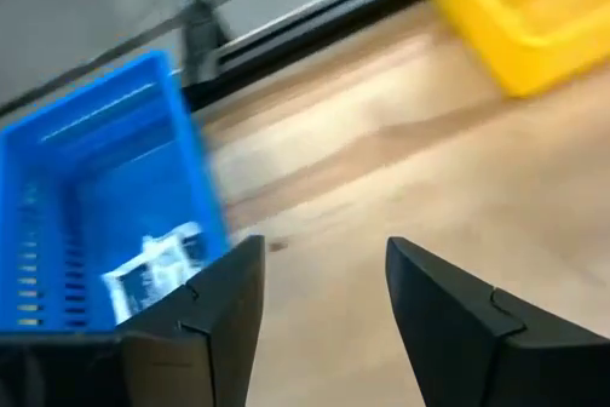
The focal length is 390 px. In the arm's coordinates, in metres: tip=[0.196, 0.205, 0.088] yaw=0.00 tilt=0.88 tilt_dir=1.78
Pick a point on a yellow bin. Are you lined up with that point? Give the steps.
Yellow bin: at (541, 19)
Going straight down, the gripper lands at: (357, 320)
Offset right in the image ≈ 0.117 m
Offset up in the image ≈ 0.154 m
Image right, in the arm's axes = (cos(yaw), sin(yaw)) = (cos(0.00), sin(0.00)) = (1.000, 0.000)
Image up, in the arm's axes = (-sin(yaw), cos(yaw)) = (0.000, 1.000)
Move = offset right × image right + offset up × image up = 0.117 × (1.000, 0.000) + 0.154 × (0.000, 1.000) = (0.117, 0.154) m
Target = tip + move = (0.196, 0.205) + (0.117, 0.154) = (0.313, 0.359) m
Length of the move = √(0.117² + 0.154²) = 0.193 m
Lined up (within 0.02 m)? 0.193 ≥ 0.02, so no
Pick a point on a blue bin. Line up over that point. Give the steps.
Blue bin: at (82, 201)
Going straight down, the gripper lands at: (357, 320)
Offset right in the image ≈ -0.170 m
Offset up in the image ≈ 0.081 m
Image right, in the arm's axes = (cos(yaw), sin(yaw)) = (cos(0.00), sin(0.00)) = (1.000, 0.000)
Image up, in the arm's axes = (-sin(yaw), cos(yaw)) = (0.000, 1.000)
Move = offset right × image right + offset up × image up = -0.170 × (1.000, 0.000) + 0.081 × (0.000, 1.000) = (-0.170, 0.081) m
Target = tip + move = (0.196, 0.205) + (-0.170, 0.081) = (0.026, 0.286) m
Length of the move = √((-0.170)² + 0.081²) = 0.188 m
Lined up to begin with (within 0.02 m)? 0.188 ≥ 0.02, so no
